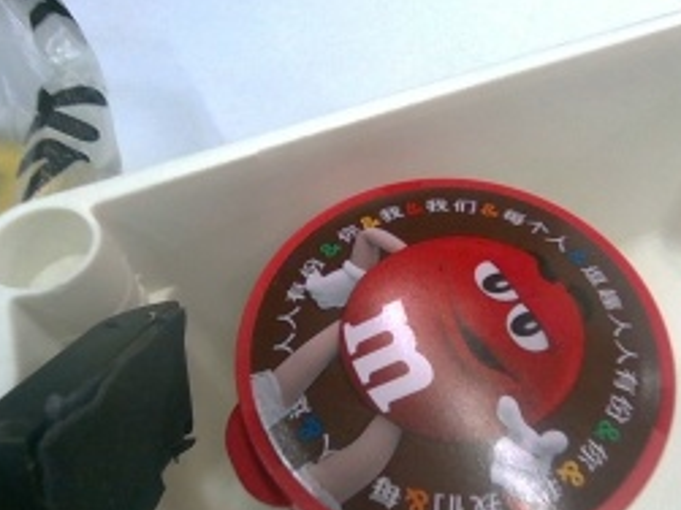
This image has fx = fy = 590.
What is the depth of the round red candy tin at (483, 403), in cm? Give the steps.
Real size: about 6.1 cm
Endpoints: (276, 258), (625, 503)
Apparent size = sqrt((625 - 276)^2 + (503 - 258)^2) = 426 px
Distance = focal length * real size / apparent size = 590 * 6.1 / 426 = 8.4 cm
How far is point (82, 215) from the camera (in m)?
0.09
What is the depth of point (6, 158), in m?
0.19
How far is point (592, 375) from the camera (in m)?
0.08
